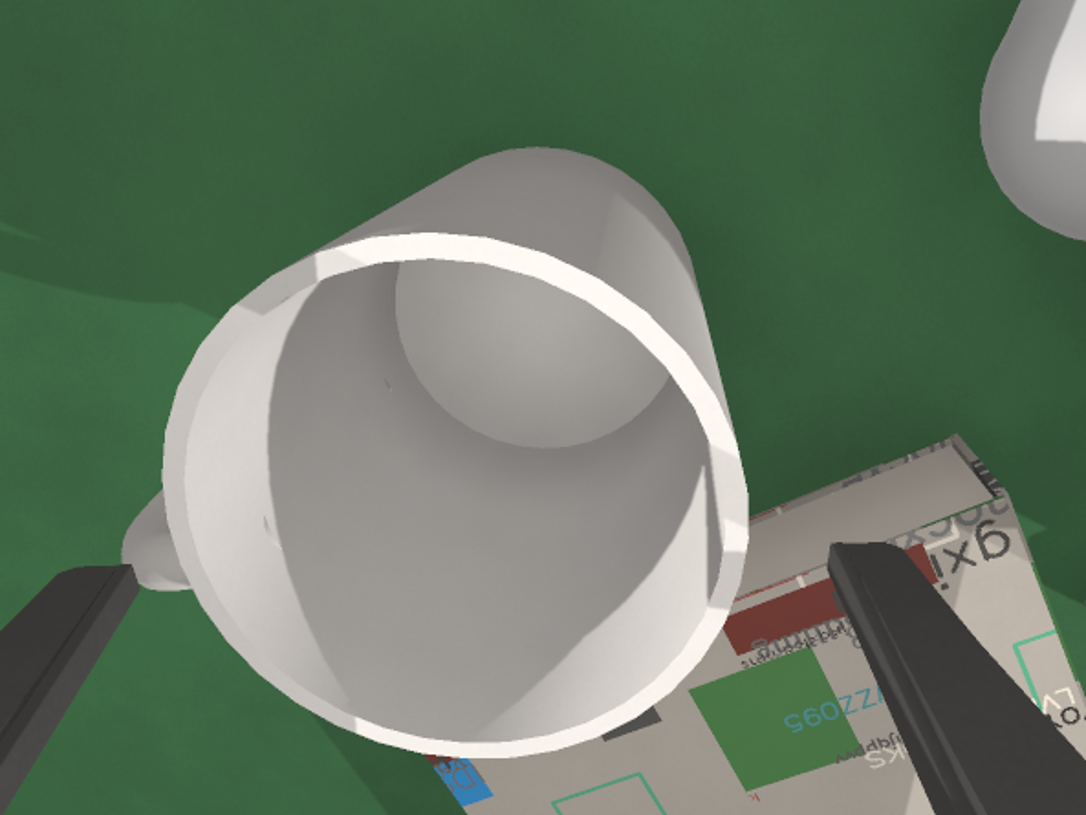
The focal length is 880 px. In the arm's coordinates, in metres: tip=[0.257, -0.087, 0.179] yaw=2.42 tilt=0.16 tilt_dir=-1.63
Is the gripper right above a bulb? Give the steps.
Bulb: at (1075, 118)
Spot straight below the gripper: (560, 322)
Gap right in the picture: about 0.094 m
Gap up in the picture: about 0.048 m
Picture right, in the arm's axes = (cos(yaw), sin(yaw)) = (cos(2.42), sin(2.42)) = (-0.751, 0.661)
Picture up, in the arm's axes = (-sin(yaw), cos(yaw)) = (-0.661, -0.751)
Move = gap right * picture right + gap up * picture up = 0.094 * (-0.751, 0.661) + 0.048 * (-0.661, -0.751) = (-0.102, 0.026) m
New position = tip + move = (0.257, -0.087) + (-0.102, 0.026) = (0.155, -0.061) m
Length of the move = sqrt((-0.102)^2 + 0.026^2) = 0.105 m
Lined up (within 0.02 m)? 0.105 >= 0.02, so no
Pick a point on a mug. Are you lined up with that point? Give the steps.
Mug: at (464, 466)
Spot straight below the gripper: (560, 322)
Gap right in the picture: about -0.023 m
Gap up in the picture: about -0.030 m
Picture right, in the arm's axes = (cos(yaw), sin(yaw)) = (cos(2.42), sin(2.42)) = (-0.751, 0.661)
Picture up, in the arm's axes = (-sin(yaw), cos(yaw)) = (-0.661, -0.751)
Move = gap right * picture right + gap up * picture up = -0.023 * (-0.751, 0.661) + (-0.030) * (-0.661, -0.751) = (0.037, 0.007) m
New position = tip + move = (0.257, -0.087) + (0.037, 0.007) = (0.294, -0.080) m
Length of the move = sqrt(0.037^2 + 0.007^2) = 0.038 m
Lined up (within 0.02 m)? 0.038 >= 0.02, so no
